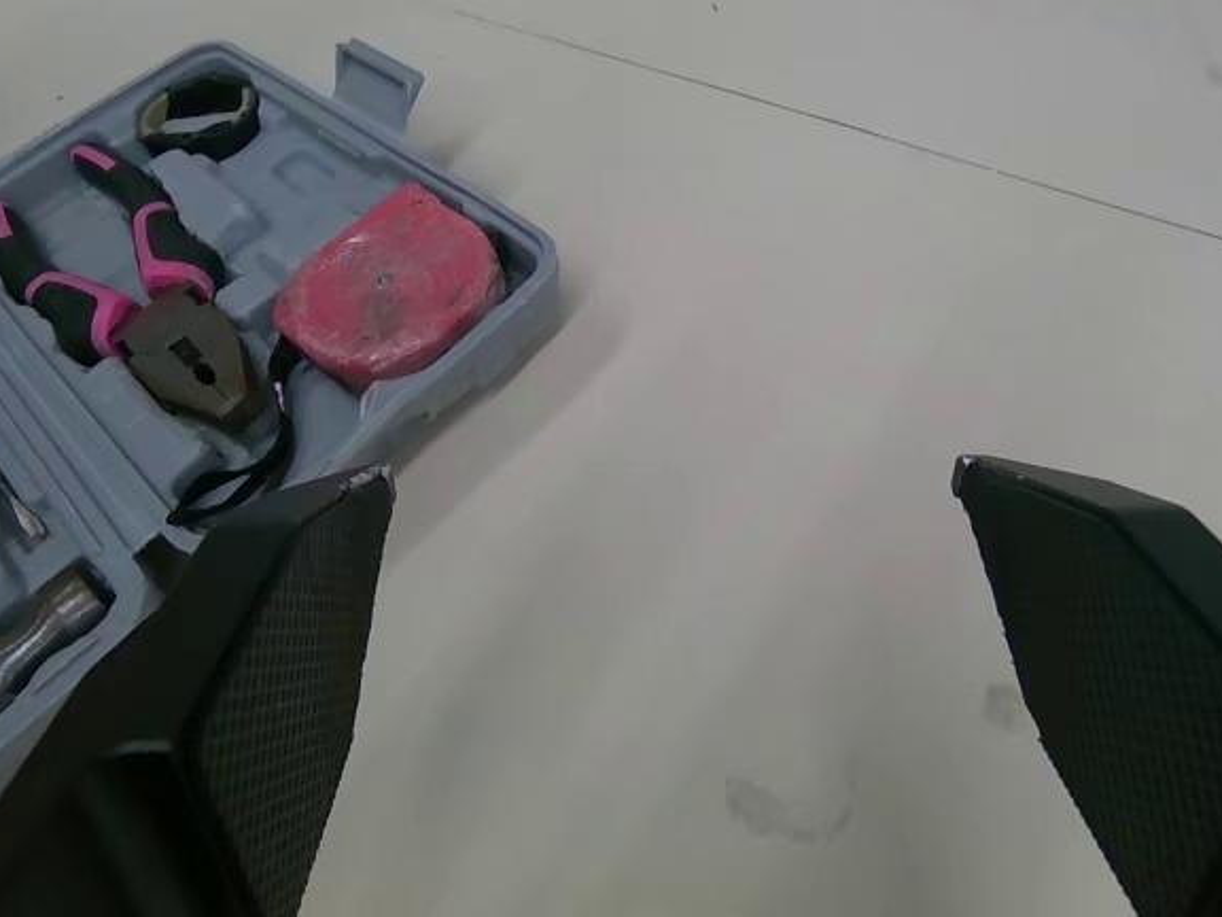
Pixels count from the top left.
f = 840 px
Input: Does the red tape measure measure less than 0.026 m from side to side?
Output: nope
Input: How far from the camera would you say the red tape measure is? Report lengths in meters.
Output: approximately 0.220 m
